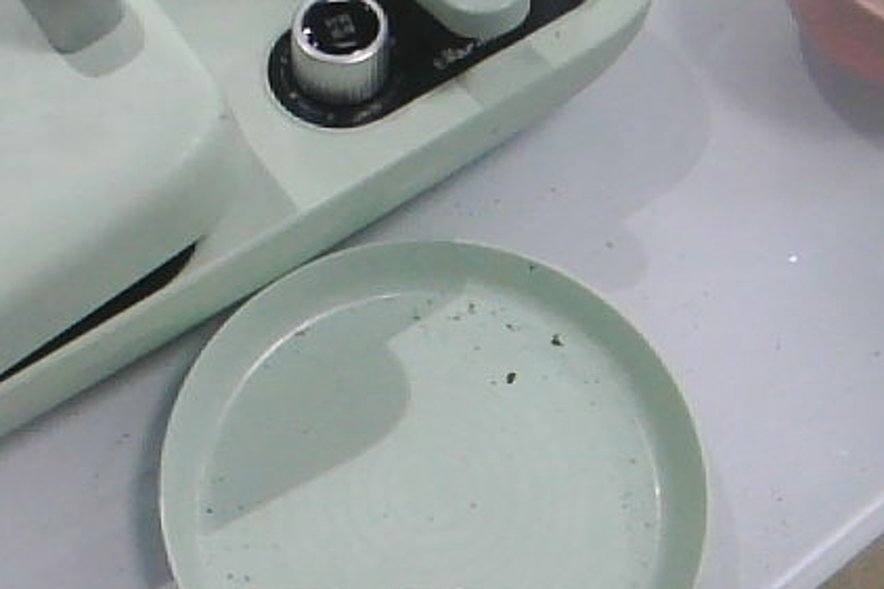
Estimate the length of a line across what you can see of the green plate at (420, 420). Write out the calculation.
Real size ≈ 18.3 cm
Opposite edges: (182, 393), (704, 531)
Size in pixels = √((704 − 182)² + (531 − 393)²) = 540 px
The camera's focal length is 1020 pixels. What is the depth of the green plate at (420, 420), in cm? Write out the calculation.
Depth = focal length × real size ÷ size in pixels = 1020 × 18.3 ÷ 540 = 34.6 cm
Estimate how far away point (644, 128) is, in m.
0.43
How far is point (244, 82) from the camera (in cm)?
35.8
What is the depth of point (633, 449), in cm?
36.7
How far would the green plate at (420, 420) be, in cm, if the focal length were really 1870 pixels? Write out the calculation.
Depth = focal length × real size ÷ size in pixels = 1870 × 18.3 ÷ 540 = 63.4 cm
